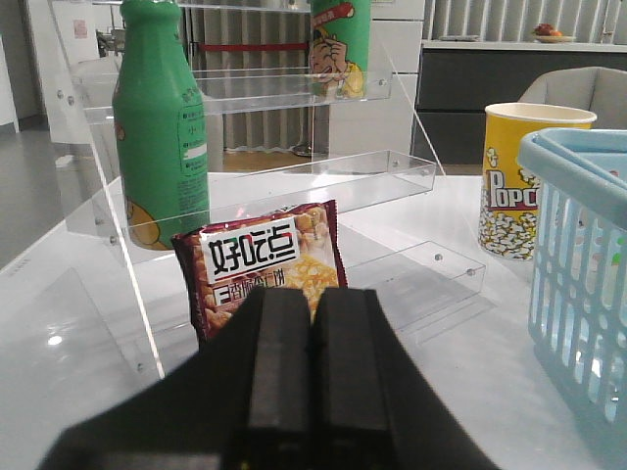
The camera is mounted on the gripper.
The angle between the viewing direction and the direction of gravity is 66 deg.
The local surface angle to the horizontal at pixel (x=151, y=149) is 88 deg.
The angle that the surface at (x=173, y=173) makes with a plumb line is 2 deg.
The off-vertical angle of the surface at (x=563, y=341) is 5 deg.
